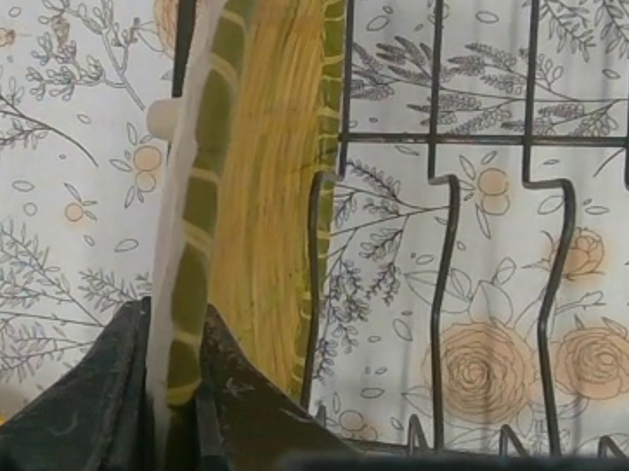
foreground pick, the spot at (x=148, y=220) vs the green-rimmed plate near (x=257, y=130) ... the green-rimmed plate near (x=257, y=130)
